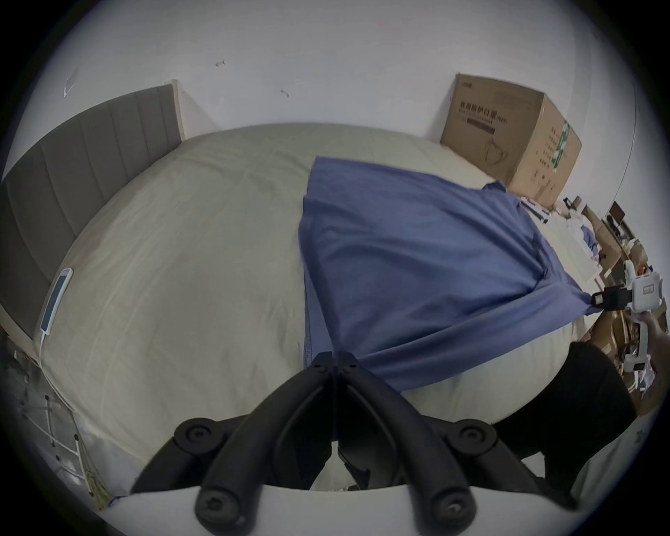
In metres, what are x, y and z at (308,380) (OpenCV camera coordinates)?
(-0.012, 0.049, 0.078)

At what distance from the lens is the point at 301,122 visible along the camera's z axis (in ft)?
2.690

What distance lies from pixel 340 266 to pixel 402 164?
1.392 feet

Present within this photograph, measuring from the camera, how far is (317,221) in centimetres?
25.4

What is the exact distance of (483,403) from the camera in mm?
121

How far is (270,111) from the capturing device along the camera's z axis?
2.504 feet

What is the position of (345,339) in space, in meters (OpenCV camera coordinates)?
(0.008, 0.058, 0.157)

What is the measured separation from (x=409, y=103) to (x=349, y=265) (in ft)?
3.749

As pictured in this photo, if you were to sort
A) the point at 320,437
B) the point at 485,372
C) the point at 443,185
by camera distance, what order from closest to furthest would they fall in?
the point at 320,437
the point at 485,372
the point at 443,185

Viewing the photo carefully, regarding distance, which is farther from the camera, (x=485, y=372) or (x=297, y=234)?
(x=297, y=234)

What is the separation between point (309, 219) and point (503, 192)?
53.7 centimetres

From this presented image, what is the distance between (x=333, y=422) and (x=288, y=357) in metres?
0.074

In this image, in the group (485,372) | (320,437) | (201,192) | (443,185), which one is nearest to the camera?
(320,437)

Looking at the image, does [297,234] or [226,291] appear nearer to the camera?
[226,291]

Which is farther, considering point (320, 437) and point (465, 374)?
point (465, 374)

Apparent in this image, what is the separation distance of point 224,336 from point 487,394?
25.1 centimetres

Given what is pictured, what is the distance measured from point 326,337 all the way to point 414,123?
48.56 inches

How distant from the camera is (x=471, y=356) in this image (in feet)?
0.459

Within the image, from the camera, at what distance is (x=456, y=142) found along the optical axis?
0.823m

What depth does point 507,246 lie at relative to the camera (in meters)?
0.260

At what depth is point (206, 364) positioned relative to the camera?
0.132 meters

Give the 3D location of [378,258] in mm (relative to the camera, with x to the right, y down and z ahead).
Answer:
(48, -11, 216)

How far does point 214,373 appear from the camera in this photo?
128mm
